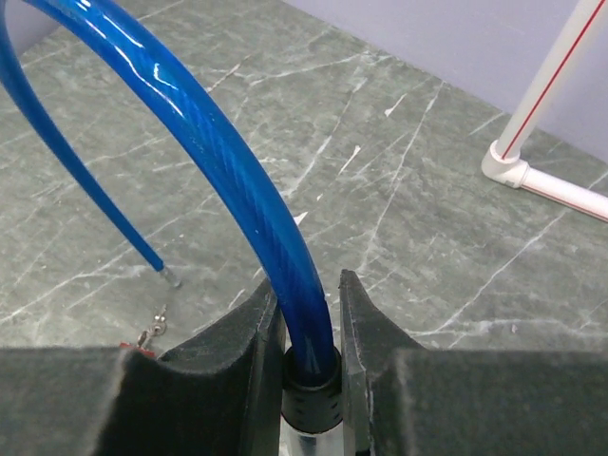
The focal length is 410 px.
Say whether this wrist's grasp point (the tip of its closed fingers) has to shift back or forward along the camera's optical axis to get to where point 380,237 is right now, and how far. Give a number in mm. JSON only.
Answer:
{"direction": "forward", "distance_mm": 320}

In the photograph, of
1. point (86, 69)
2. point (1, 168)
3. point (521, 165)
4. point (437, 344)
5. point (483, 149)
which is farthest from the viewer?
point (86, 69)

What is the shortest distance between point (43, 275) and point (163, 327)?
158mm

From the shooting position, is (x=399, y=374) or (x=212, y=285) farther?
(x=212, y=285)

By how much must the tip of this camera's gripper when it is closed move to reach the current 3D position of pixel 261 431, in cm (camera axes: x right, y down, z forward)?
(-1.2, 1.8, -7.5)

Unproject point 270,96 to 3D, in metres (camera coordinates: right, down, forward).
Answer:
(-0.045, -0.180, 0.567)

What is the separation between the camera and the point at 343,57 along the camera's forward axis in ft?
1.929

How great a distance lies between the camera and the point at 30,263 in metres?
0.490

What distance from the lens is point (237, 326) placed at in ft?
0.301

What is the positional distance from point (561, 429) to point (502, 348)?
0.442 meters

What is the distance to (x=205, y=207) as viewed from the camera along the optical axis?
1.649ft

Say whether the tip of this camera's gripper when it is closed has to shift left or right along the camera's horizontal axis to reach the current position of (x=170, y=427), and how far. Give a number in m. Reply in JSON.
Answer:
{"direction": "left", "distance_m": 0.019}

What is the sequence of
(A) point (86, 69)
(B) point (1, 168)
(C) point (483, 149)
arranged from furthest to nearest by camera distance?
(A) point (86, 69), (B) point (1, 168), (C) point (483, 149)

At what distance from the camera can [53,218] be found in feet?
1.683

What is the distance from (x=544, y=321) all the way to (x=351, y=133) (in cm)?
31.5

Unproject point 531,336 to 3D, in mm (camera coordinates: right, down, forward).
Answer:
(236, 113, 411)

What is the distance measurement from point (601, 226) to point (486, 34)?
0.860 feet

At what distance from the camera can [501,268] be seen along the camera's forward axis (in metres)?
0.443

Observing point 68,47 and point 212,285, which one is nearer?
point 212,285

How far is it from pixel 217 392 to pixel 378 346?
0.037 m

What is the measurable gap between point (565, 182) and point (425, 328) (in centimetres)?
23.5

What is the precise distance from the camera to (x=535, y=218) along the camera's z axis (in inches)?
18.27

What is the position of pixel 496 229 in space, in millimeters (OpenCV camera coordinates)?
(223, 2, 462)

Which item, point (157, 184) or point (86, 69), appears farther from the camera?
point (86, 69)

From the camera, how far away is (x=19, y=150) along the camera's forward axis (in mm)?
559

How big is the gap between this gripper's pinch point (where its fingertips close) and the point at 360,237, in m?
0.328

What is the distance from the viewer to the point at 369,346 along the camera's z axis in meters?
0.077
